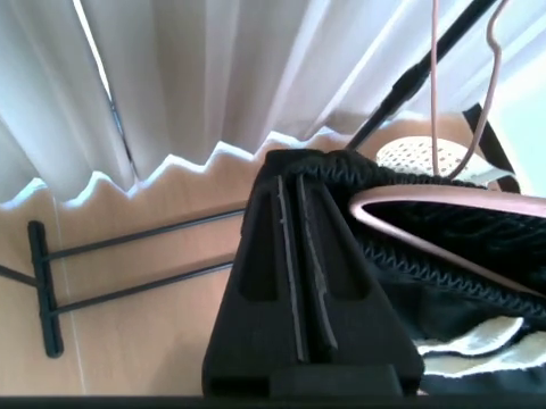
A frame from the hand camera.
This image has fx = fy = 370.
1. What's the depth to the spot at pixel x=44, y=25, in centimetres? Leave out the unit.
61.6
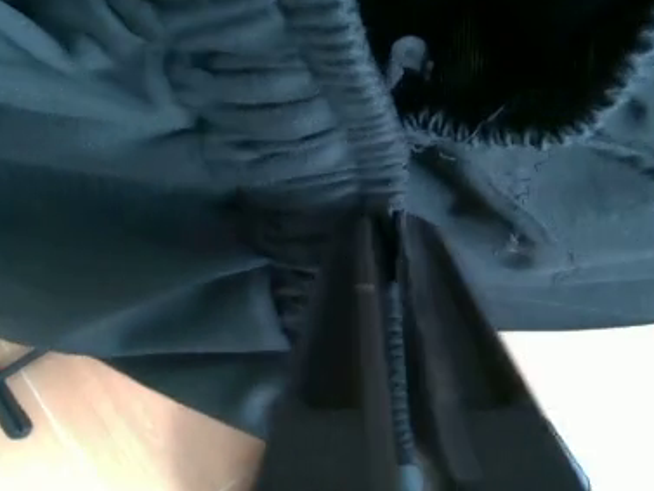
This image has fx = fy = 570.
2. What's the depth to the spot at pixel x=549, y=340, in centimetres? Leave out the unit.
121.4
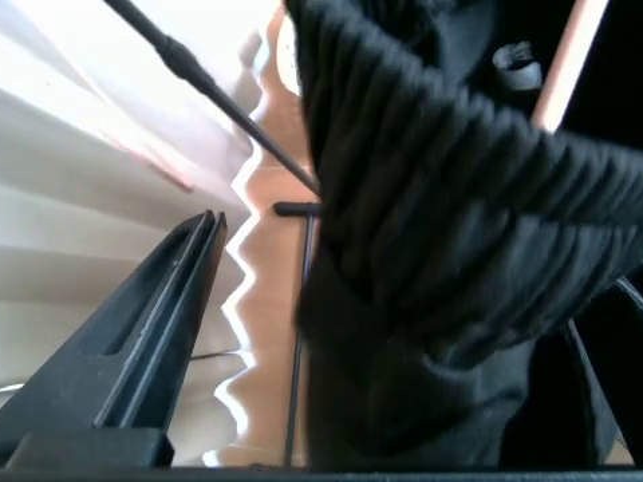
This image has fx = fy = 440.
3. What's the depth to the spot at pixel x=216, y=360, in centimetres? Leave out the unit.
118.6
